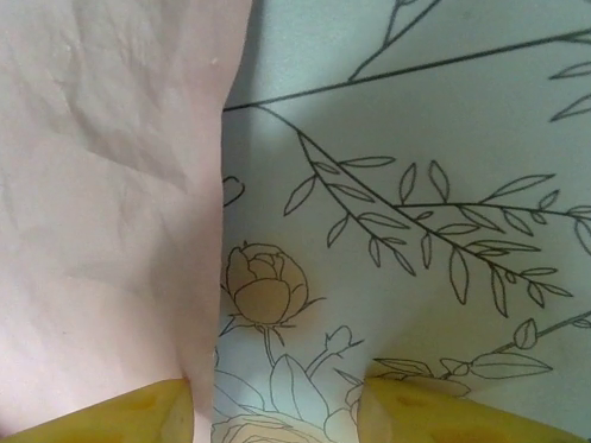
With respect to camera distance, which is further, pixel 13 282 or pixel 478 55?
pixel 13 282

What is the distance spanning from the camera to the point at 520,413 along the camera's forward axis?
83 millimetres

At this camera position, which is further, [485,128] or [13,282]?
[13,282]

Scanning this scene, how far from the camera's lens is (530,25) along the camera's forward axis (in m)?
0.052

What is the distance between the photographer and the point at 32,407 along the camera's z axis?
0.138 meters

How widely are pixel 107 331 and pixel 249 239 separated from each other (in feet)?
0.156

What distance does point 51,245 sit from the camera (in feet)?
0.305

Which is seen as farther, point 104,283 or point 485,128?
point 104,283

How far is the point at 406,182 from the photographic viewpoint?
0.066 meters

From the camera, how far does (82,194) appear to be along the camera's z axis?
0.273 feet

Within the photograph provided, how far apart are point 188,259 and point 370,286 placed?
0.033 meters

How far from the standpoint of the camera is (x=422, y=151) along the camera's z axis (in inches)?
2.48

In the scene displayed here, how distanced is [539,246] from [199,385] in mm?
74

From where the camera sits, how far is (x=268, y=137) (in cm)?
6.8

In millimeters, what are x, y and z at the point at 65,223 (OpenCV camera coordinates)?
(-45, 0, 88)

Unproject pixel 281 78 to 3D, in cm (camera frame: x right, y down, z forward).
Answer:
(-0.2, -1.9, 6.3)

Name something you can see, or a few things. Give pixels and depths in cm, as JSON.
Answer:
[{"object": "pink paper", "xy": [41, 151], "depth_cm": 8.2}, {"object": "flowered tablecloth", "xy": [433, 118], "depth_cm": 6.0}]
